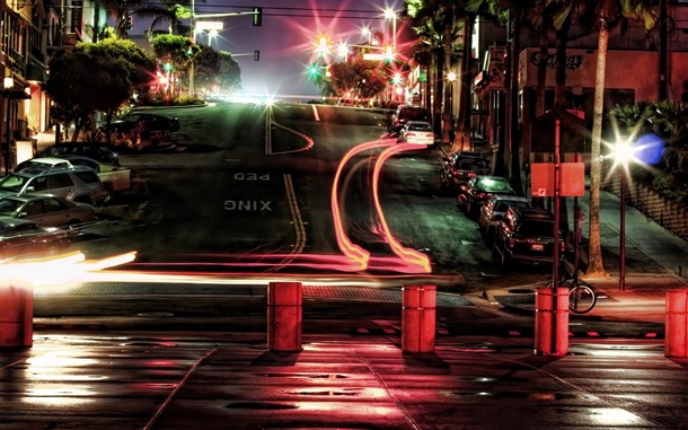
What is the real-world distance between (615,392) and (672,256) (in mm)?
23799

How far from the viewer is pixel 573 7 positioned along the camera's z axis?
3146 centimetres

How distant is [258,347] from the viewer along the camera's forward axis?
51.0ft

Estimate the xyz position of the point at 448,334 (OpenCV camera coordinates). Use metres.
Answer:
(1.90, 2.17, 19.38)

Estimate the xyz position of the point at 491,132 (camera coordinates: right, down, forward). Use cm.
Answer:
(1023, -573, 7394)

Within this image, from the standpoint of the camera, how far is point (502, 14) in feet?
175

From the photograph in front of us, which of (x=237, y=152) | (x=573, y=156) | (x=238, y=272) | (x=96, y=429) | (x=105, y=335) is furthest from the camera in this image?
(x=237, y=152)

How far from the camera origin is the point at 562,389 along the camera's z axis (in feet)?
38.1

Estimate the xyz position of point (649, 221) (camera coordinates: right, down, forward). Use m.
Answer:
(11.35, 0.25, 39.63)

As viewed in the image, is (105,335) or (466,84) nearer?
(105,335)

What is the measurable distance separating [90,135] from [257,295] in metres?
46.3

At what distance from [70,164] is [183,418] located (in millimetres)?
34265

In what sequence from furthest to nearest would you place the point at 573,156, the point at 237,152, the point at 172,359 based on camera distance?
the point at 237,152
the point at 573,156
the point at 172,359

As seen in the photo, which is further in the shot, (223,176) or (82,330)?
(223,176)

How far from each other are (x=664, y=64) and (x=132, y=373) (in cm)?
3567

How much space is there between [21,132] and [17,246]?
140ft

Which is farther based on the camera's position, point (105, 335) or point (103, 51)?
point (103, 51)

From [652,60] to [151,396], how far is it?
194 feet

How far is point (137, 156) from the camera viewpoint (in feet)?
190

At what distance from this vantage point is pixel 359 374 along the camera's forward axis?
1248 centimetres

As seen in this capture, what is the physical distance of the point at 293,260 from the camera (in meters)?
32.0

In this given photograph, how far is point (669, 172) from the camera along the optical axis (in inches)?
1582

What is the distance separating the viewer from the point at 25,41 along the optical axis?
6829 centimetres
